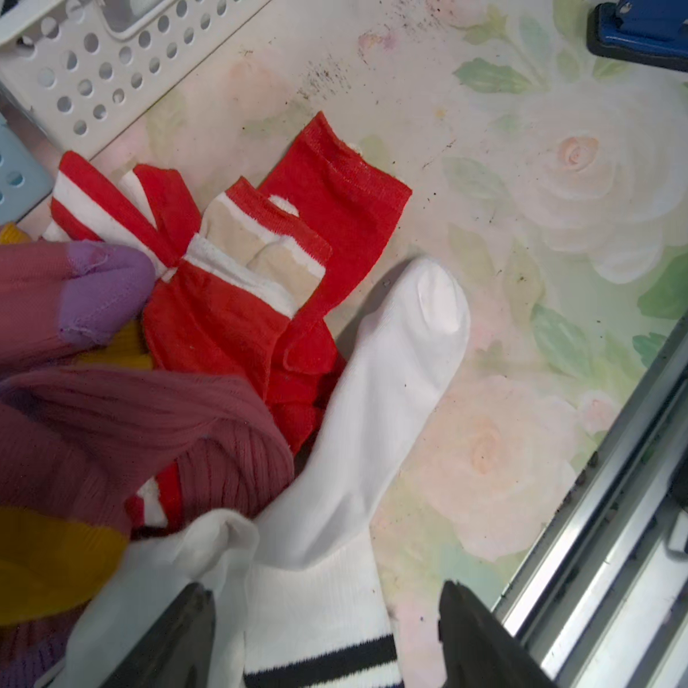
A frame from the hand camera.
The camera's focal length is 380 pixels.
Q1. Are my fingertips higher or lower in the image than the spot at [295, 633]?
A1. Higher.

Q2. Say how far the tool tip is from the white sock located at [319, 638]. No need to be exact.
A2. 0.11 meters.

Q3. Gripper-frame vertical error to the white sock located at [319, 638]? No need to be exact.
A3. Down 0.10 meters.

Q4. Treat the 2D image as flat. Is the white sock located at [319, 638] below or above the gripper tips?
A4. Below.

